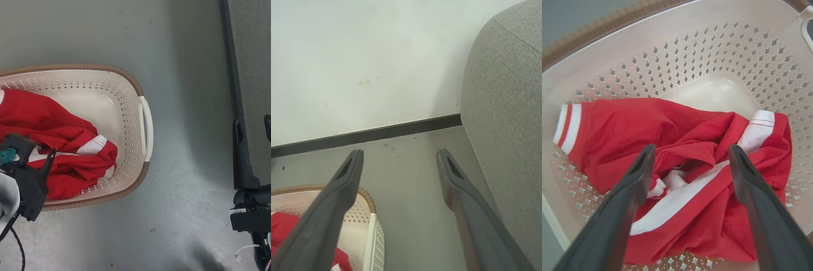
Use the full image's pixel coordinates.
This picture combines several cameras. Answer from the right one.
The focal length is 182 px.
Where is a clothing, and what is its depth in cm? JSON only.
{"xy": [619, 128], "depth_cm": 18.3}
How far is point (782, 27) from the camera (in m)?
0.19
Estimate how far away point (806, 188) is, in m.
0.18
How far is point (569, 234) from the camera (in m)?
0.13
